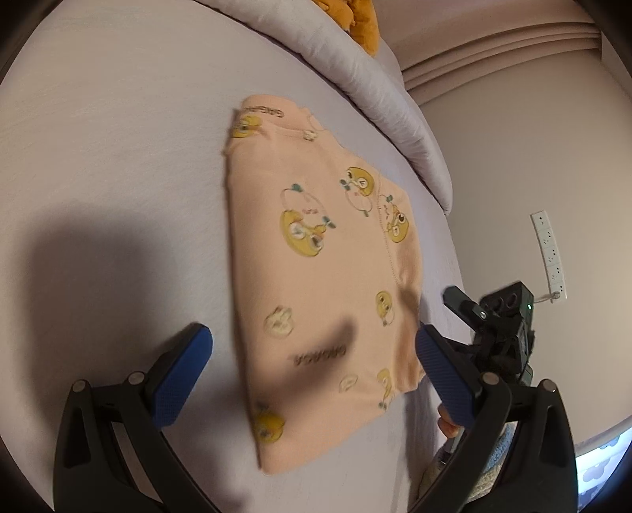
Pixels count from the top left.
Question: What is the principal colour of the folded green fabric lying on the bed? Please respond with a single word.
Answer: Peach.

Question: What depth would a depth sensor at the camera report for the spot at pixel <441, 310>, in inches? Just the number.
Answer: 16.2

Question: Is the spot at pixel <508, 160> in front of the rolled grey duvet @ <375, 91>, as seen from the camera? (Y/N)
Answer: N

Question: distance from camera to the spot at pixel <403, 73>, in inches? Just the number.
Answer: 34.1

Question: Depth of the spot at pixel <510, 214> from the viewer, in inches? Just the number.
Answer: 32.6

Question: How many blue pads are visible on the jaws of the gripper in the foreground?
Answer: There are two blue pads visible on the gripper's jaws.

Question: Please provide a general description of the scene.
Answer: A folded peach-coloured piece of fabric printed with yellow cartoon characters lies on a pale grey bed-like surface, with the dark jaws of a gripper in the foreground. A padded grey roll runs along the far edge, with part of an orange object behind it. To the right, another dark device appears in front of a plain wall fitted with a white power strip.

